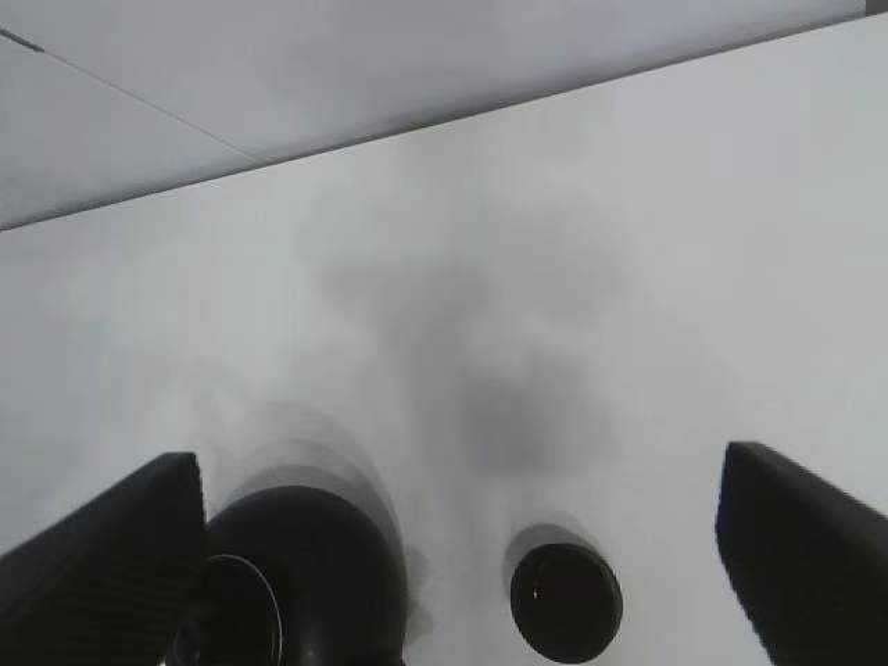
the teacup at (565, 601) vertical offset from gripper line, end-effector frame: 0.174 m down
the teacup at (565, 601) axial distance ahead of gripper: 0.156 m
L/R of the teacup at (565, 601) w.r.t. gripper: right
